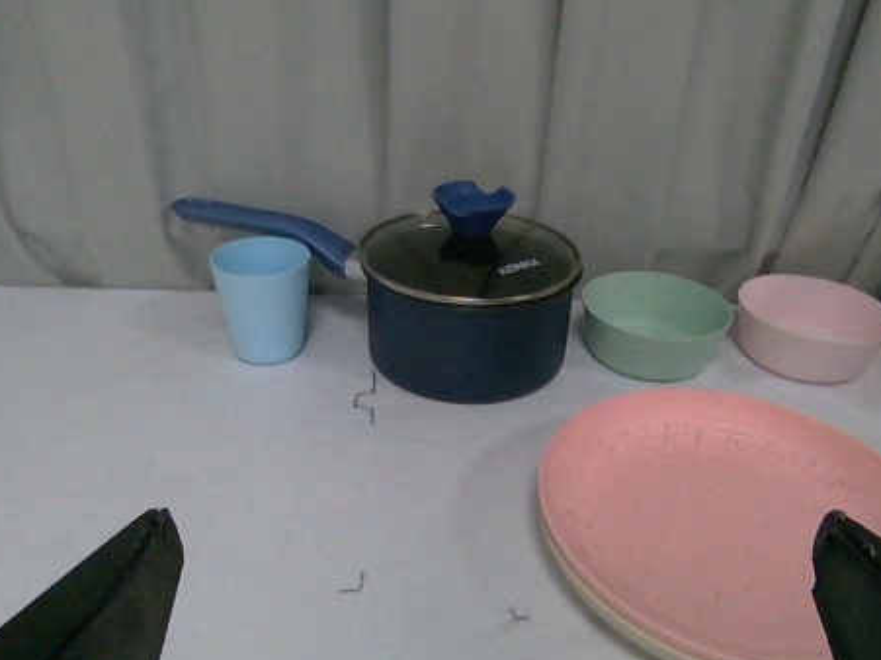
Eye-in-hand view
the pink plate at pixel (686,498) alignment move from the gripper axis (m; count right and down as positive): (0.162, 0.248)
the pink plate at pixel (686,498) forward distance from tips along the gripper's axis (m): 0.293
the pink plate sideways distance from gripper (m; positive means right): 0.162
